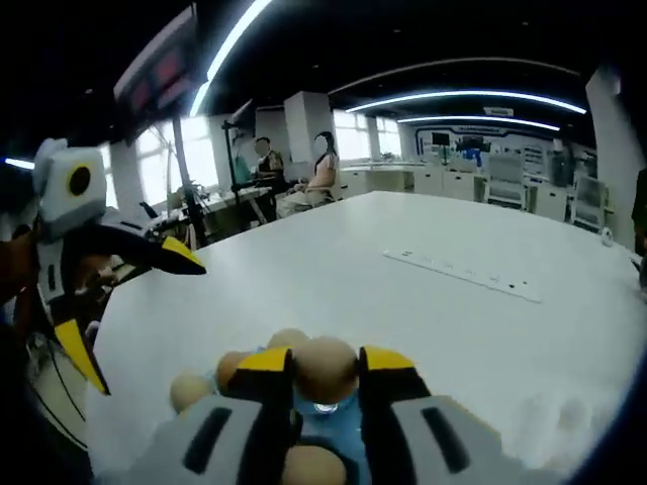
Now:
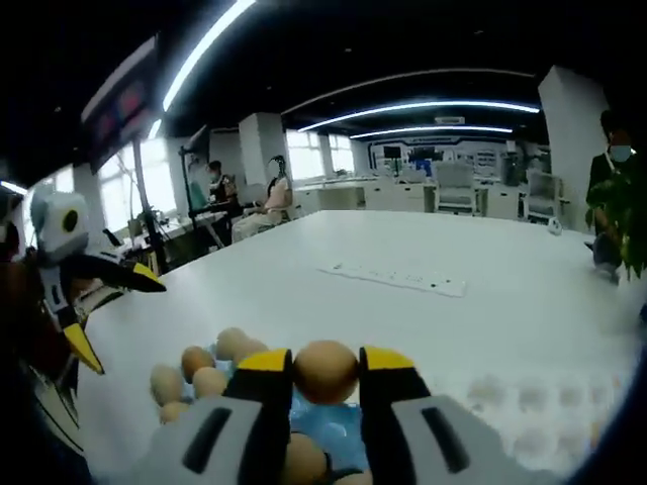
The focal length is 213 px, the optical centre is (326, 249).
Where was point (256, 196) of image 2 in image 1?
[302, 173]
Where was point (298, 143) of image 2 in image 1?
[345, 124]
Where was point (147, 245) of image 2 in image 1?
[184, 216]
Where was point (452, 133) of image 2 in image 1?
[500, 125]
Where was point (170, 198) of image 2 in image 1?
[212, 174]
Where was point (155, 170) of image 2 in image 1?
[196, 145]
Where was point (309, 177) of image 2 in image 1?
[355, 158]
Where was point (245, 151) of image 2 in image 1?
[290, 128]
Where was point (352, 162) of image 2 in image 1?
[399, 146]
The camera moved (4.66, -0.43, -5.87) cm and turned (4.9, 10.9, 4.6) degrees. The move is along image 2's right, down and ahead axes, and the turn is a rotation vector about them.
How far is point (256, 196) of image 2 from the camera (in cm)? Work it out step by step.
Same point in image 1: (302, 173)
Lens distortion: small
With the camera's turn undone = (302, 173) rotated by (-4.9, -10.9, -4.6) degrees = (255, 194)
Shift in y = 194 − 196 = -2 px, too small to triangulate
Estimated depth ≈ 427.0 cm
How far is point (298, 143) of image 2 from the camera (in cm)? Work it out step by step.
Same point in image 1: (345, 124)
Lens distortion: too large to triangulate
Estimated depth ≈ 532.8 cm
